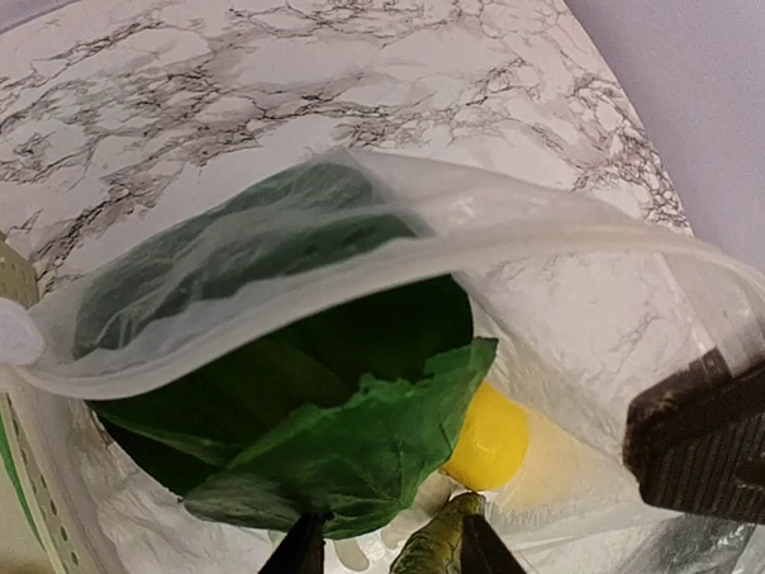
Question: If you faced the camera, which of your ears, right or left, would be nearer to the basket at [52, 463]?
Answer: right

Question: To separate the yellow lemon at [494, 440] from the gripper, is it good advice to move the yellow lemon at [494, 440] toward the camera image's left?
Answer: no

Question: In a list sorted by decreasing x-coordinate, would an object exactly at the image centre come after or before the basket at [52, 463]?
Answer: before

